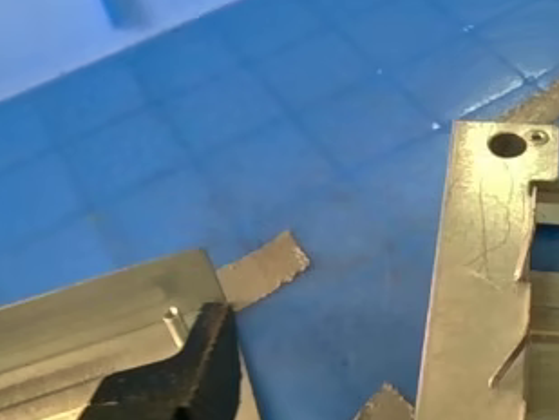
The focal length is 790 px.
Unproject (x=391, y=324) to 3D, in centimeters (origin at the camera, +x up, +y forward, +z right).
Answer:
(-2.6, 17.4, 2.5)

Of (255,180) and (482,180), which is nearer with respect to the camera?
(482,180)

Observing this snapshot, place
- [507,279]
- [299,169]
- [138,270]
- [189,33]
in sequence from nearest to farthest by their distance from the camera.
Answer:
[507,279]
[138,270]
[299,169]
[189,33]

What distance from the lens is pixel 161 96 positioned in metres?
0.24

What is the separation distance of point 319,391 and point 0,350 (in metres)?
0.07

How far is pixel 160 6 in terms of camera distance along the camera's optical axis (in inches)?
10.33

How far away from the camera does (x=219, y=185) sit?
215 millimetres

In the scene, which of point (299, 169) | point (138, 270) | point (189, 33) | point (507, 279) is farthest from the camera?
point (189, 33)

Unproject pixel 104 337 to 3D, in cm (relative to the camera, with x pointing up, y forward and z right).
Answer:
(-2.9, 18.1, -3.9)

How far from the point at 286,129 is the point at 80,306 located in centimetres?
7.9

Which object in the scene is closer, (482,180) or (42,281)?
(482,180)

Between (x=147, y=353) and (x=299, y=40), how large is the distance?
0.12 meters

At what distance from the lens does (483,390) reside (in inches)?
5.18

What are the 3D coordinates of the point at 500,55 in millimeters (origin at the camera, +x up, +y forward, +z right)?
(45, 229, 65)

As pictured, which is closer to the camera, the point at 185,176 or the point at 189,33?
the point at 185,176

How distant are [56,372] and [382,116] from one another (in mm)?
108

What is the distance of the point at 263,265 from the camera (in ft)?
0.63

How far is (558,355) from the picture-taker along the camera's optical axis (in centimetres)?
15.7

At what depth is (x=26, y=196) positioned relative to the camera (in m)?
0.23

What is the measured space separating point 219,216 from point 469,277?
0.261 feet

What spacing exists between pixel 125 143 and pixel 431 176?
8.8 centimetres

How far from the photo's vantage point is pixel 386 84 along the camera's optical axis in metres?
0.23

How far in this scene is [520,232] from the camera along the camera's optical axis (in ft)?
0.50
